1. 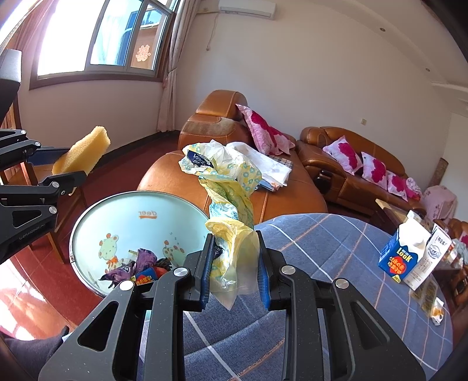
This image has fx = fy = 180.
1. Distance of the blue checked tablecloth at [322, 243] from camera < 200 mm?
no
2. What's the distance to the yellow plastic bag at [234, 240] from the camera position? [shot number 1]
I'd estimate 90 mm.
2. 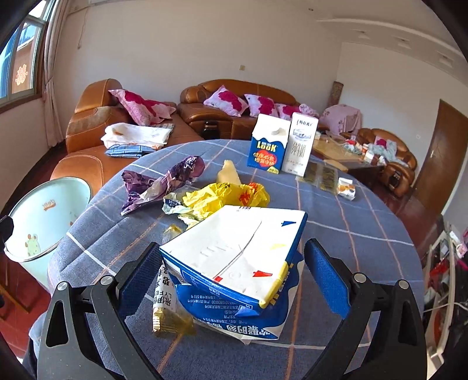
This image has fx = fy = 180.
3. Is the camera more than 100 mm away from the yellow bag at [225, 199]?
yes
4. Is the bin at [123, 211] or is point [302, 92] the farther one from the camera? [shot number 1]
My answer is point [302, 92].
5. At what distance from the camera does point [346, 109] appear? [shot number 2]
It's 2938 mm away.
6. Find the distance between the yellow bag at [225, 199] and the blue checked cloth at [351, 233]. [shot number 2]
Estimated: 209 mm.
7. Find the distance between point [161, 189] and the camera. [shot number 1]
Its depth is about 783 mm.
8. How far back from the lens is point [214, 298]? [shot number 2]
98 mm or so.
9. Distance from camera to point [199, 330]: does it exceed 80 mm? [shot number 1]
yes
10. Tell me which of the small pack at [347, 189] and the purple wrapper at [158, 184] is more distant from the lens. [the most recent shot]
It would be the small pack.
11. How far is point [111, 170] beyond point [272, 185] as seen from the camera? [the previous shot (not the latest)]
The gap is 613 mm.
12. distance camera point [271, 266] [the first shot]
82 mm, roughly.
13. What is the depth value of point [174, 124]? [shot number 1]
It's roughly 2492 mm from the lens.
